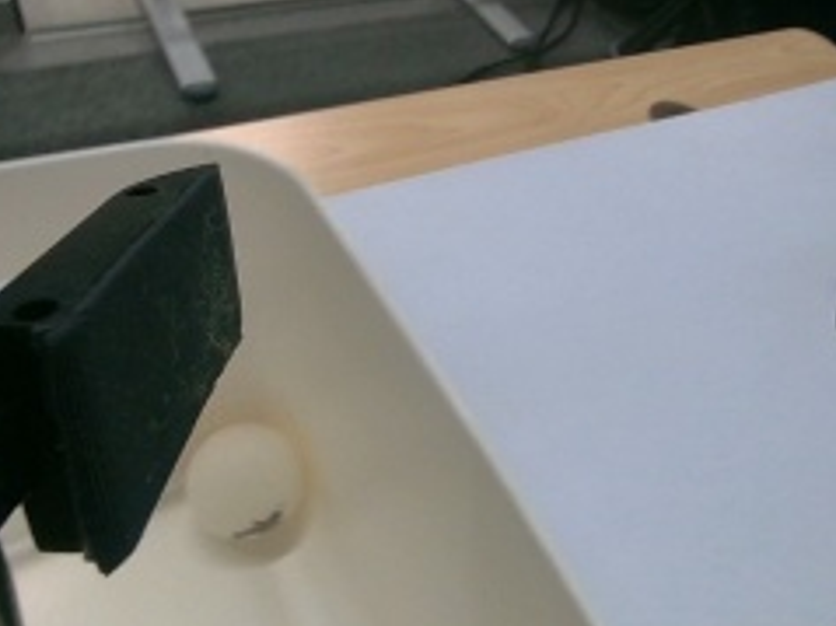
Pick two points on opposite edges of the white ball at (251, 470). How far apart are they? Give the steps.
Physical size ≈ 4.1 cm
Endpoints: (217, 538), (271, 431)
Apparent size = √((271 − 217)² + (538 − 431)²) = 120 px
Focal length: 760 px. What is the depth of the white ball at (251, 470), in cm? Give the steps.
Depth = focal length × physical size ÷ apparent size = 760 × 4.1 ÷ 120 = 26.0 cm
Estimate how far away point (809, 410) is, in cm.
37.3
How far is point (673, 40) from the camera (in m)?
1.70
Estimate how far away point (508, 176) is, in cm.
45.8
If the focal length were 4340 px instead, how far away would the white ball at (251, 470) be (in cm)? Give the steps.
Depth = focal length × physical size ÷ apparent size = 4340 × 4.1 ÷ 120 = 148.3 cm
